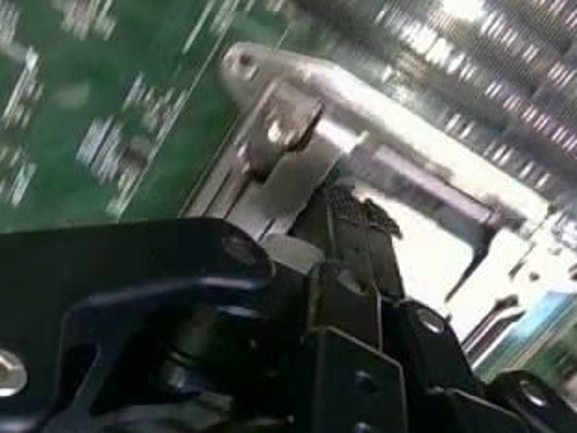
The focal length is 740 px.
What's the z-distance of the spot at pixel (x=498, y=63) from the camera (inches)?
6.0 inches from the camera.
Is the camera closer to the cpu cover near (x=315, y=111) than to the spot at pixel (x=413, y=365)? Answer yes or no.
No
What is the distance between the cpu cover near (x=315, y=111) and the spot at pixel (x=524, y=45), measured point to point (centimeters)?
I get 4.4 centimeters.
